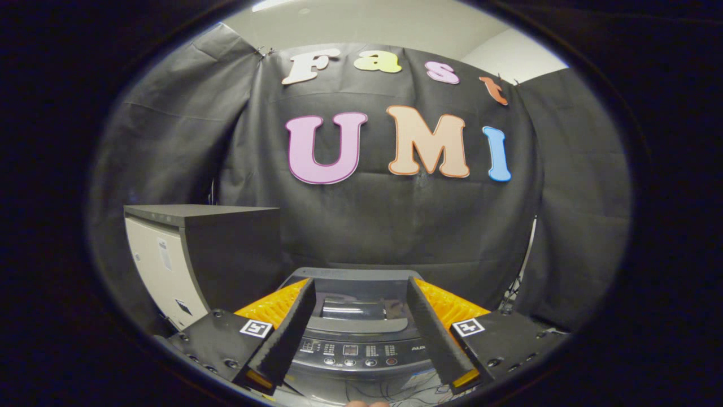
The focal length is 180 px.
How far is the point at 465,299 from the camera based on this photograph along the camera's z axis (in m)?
0.711

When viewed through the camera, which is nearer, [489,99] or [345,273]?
[345,273]

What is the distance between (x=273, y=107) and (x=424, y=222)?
0.855m

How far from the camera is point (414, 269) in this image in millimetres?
686

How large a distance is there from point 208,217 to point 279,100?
0.726 metres

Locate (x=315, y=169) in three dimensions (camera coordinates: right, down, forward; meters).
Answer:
(-0.185, -0.176, 0.649)

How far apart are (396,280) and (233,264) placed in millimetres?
394

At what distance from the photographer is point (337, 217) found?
0.670 metres

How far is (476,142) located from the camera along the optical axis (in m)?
0.643

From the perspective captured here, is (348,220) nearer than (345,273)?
No

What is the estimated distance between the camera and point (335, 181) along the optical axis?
650 millimetres

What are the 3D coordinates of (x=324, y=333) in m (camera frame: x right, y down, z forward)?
(-0.076, 0.257, 0.262)

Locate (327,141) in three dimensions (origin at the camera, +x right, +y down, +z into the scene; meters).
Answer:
(-0.143, -0.299, 0.634)

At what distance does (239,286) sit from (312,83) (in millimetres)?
883

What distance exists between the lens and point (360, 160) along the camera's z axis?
634 mm

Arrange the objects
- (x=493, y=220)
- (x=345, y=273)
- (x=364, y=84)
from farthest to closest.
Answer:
(x=493, y=220) → (x=364, y=84) → (x=345, y=273)

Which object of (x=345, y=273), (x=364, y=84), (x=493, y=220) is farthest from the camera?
(x=493, y=220)

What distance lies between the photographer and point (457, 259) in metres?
0.687

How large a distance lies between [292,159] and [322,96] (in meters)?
0.335

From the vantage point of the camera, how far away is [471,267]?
69.1 centimetres

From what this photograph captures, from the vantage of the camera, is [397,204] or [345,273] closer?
[345,273]

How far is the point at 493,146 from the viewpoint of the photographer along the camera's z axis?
65.0cm

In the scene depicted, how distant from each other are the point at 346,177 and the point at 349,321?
51.8 centimetres
